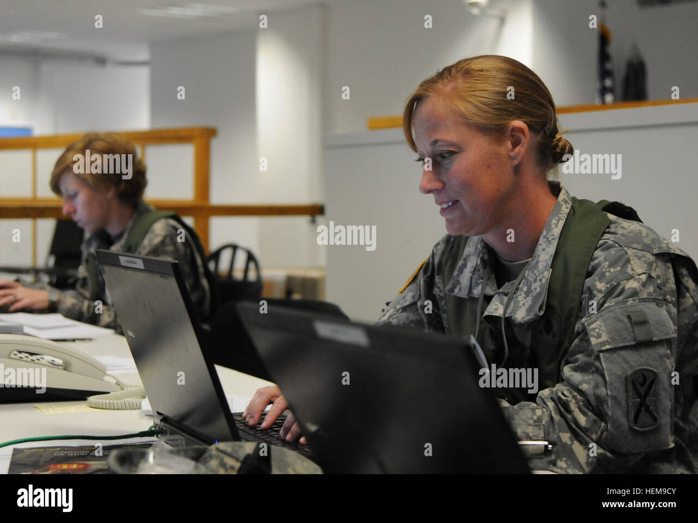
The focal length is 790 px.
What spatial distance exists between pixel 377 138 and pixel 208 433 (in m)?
2.35

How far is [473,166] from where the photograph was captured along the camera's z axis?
131cm

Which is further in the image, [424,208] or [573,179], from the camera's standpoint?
[424,208]

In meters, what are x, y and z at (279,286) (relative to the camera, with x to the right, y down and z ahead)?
(-0.55, 0.20, 6.30)

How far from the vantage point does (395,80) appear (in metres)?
6.73

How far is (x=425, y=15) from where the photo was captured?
21.2 ft

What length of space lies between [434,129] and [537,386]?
452 mm

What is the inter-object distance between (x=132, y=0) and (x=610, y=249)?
7102 mm

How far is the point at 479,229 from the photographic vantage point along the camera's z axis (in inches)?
53.5

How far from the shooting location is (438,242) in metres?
1.64

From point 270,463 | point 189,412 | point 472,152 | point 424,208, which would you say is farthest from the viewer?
point 424,208

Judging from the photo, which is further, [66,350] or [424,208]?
[424,208]

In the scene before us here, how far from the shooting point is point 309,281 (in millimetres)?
6151

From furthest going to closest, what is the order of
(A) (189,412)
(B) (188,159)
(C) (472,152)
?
(B) (188,159)
(C) (472,152)
(A) (189,412)

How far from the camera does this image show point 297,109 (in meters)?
7.46

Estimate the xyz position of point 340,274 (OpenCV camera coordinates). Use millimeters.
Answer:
(-36, 56, 3473)

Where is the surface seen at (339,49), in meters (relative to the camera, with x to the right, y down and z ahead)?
(-0.09, -1.94, 7.22)

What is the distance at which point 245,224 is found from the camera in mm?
8614

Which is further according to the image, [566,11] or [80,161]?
[566,11]

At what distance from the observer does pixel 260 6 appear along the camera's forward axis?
743 cm

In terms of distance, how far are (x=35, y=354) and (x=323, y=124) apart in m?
6.03

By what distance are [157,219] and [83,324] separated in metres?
0.42

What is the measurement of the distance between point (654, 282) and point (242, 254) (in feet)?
24.8
